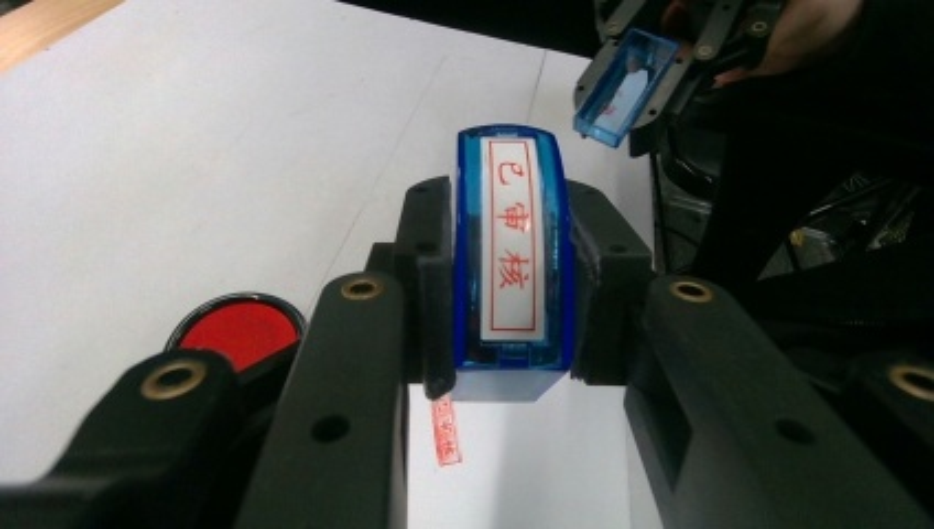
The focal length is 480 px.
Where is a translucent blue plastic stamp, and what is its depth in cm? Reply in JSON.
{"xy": [613, 104], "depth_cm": 20.8}
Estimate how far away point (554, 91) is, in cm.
44.1
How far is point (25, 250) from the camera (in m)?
0.265
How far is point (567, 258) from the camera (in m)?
0.098
